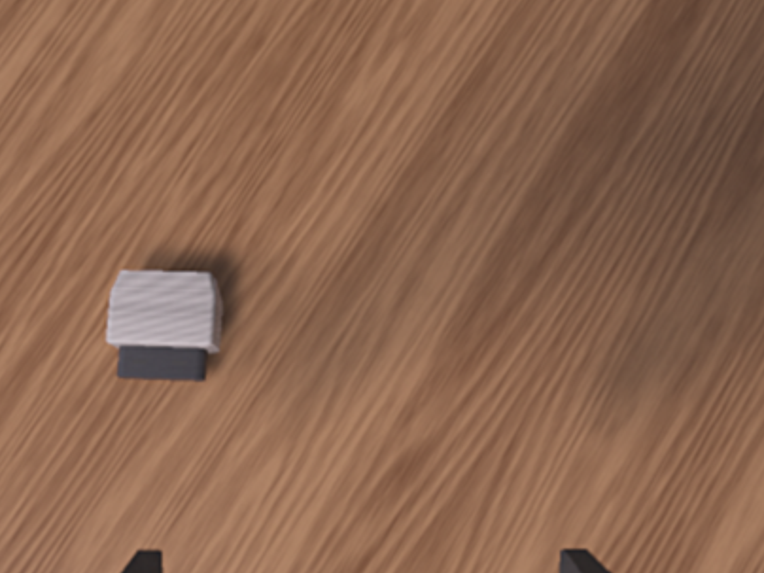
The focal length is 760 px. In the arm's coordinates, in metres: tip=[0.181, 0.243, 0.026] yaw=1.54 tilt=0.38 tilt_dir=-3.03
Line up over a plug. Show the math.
Plug: pixel (165, 324)
Spot straight below the gripper: (358, 549)
Gap right in the picture ~ -0.050 m
Gap up in the picture ~ 0.057 m
Picture right, in the arm's axes = (cos(yaw), sin(yaw)) = (cos(1.54), sin(1.54)) = (0.031, 1.000)
Picture up, in the arm's axes = (-sin(yaw), cos(yaw)) = (-1.000, 0.031)
Move = gap right * picture right + gap up * picture up = -0.050 * (0.031, 1.000) + 0.057 * (-1.000, 0.031) = (-0.059, -0.048) m
New position = tip + move = (0.181, 0.243) + (-0.059, -0.048) = (0.122, 0.195) m
Distance to move = sqrt((-0.059)**2 + (-0.048)**2) = 0.076 m
Lined up to begin with (within 0.02 m)? 0.076 >= 0.02, so no
